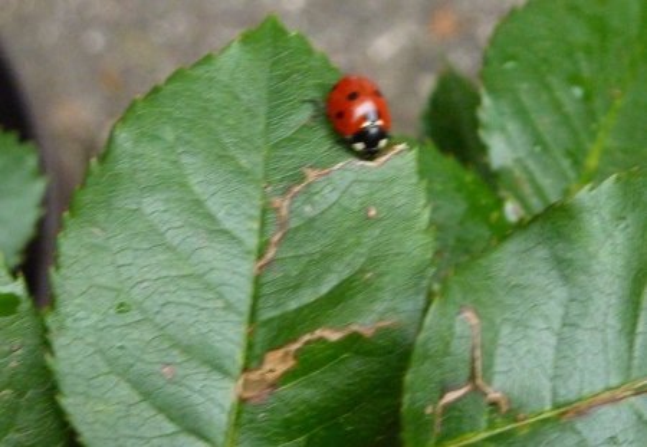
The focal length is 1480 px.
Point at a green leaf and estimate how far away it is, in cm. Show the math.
Pixel: (459, 209)
Edges: (429, 144), (473, 255)
Apparent size = sqrt((473 - 429)**2 + (255 - 144)**2) = 119 px
Real size ~ 1.1 cm
Depth = focal length * real size / apparent size = 1480 * 1.1 / 119 = 13.7 cm
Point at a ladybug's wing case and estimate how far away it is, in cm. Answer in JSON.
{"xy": [357, 105], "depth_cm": 13.2}
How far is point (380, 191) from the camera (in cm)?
11.6
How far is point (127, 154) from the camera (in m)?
0.112
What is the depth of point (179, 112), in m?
0.114
